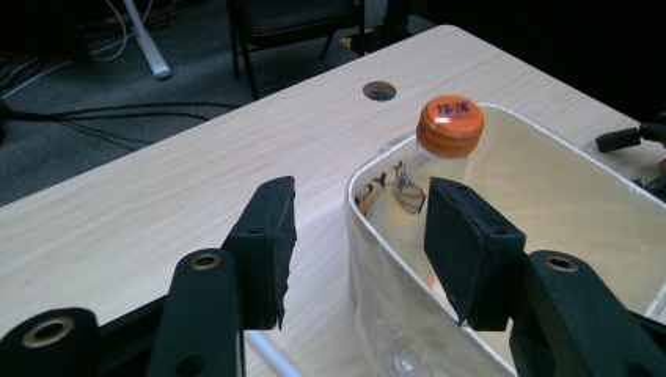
Q1. Find the depth of pixel (121,65). Answer in inches.
A1. 63.4 inches.

Q2. Could you estimate how far pixel (465,275) is from the camera? Answer in inches.
A2. 3.2 inches.

Q3. Looking at this photo, what's the depth of pixel (486,219)? Answer in inches.
A3. 3.1 inches.

Q4. Pixel (208,195) or pixel (69,80), farther from camera?
A4. Pixel (69,80).

